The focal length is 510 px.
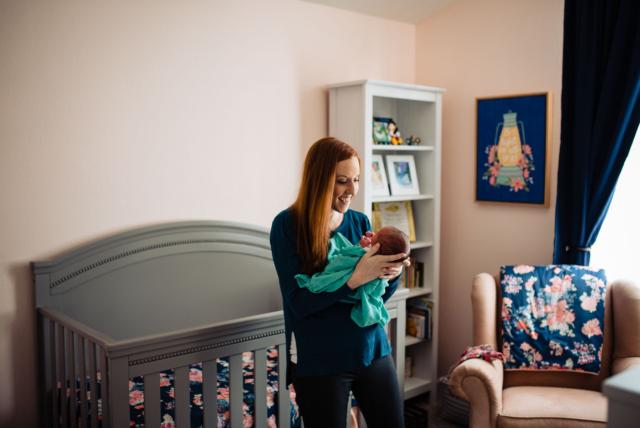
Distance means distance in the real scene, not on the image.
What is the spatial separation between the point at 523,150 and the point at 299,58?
1.37 m

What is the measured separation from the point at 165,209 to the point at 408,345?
1764 mm

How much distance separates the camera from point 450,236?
3371 millimetres

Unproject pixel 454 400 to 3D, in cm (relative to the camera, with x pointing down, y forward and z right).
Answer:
(105, 290, 76)

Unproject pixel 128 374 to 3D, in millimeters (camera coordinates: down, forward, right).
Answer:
(458, 1466, -549)

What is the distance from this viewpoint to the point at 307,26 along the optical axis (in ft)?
9.55

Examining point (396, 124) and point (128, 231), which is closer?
point (128, 231)

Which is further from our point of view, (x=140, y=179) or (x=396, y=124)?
(x=396, y=124)

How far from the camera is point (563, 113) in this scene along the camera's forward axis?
265 centimetres

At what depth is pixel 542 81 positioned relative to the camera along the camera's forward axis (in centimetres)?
282

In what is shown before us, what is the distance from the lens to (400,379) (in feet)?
7.00

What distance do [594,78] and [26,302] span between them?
279 centimetres

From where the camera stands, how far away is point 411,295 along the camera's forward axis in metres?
3.14

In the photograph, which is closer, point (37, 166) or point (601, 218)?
point (37, 166)

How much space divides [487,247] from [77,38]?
2480 mm

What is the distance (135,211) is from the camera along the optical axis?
2365mm

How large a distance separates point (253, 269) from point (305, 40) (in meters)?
1.32

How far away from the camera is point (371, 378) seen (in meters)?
1.46

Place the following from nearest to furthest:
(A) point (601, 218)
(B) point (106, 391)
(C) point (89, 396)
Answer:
(B) point (106, 391)
(C) point (89, 396)
(A) point (601, 218)

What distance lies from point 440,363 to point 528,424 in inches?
57.1

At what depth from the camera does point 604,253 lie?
269 centimetres

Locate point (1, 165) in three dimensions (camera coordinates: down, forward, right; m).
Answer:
(-0.19, 2.03, -1.26)

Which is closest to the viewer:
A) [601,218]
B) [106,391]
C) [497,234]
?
[106,391]
